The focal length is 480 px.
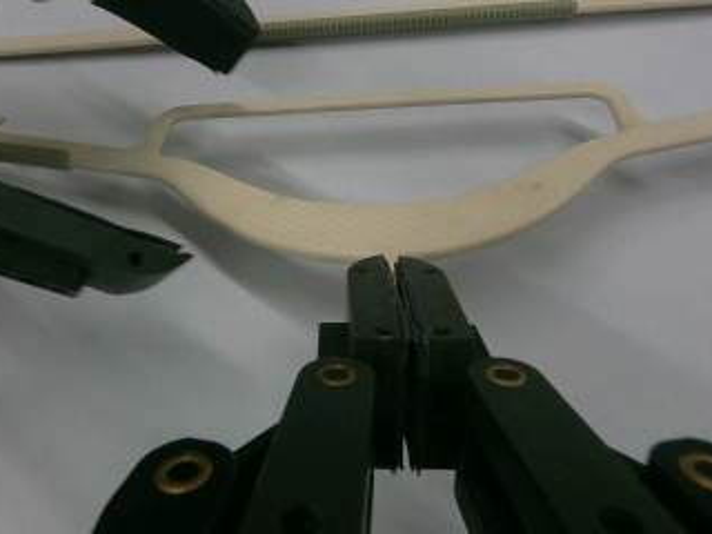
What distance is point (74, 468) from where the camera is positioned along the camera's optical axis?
0.135 metres

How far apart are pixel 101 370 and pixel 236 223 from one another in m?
0.072

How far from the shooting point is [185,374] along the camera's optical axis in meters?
0.144

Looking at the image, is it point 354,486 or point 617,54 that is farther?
point 617,54

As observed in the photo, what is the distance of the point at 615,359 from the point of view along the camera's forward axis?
5.37 inches

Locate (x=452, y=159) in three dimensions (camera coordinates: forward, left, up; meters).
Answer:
(0.168, -0.034, 0.037)

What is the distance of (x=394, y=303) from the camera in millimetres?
86

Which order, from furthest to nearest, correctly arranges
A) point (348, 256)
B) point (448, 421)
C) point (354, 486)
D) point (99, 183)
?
point (99, 183), point (348, 256), point (448, 421), point (354, 486)

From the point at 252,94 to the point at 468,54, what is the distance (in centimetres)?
8.5

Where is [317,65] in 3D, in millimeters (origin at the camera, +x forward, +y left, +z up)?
(191, 15, 80)

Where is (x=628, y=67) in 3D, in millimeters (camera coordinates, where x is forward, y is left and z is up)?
(178, -100, 73)

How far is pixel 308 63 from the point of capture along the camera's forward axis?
192 mm

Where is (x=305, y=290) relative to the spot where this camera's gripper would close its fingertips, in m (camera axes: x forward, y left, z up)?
(0.040, 0.023, 0.001)

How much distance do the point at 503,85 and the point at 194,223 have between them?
12.3cm

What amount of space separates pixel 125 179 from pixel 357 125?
8.7 cm

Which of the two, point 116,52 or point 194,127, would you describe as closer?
point 194,127

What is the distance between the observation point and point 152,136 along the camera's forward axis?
0.168 m

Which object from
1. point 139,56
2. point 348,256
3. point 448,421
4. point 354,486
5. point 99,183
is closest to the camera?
point 354,486

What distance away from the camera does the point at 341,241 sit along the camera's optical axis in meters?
0.109

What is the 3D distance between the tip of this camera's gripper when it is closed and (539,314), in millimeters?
56

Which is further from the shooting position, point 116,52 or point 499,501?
point 116,52

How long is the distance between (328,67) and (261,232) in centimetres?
10.5

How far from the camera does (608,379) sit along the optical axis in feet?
0.440

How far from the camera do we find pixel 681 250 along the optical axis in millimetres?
148

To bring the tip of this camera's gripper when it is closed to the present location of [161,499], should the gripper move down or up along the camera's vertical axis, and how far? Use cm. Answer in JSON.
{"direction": "down", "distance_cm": 1.7}

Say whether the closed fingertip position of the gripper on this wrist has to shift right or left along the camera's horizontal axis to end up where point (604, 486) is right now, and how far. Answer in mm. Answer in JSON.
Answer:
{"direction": "right", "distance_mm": 19}

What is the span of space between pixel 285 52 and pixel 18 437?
0.165m
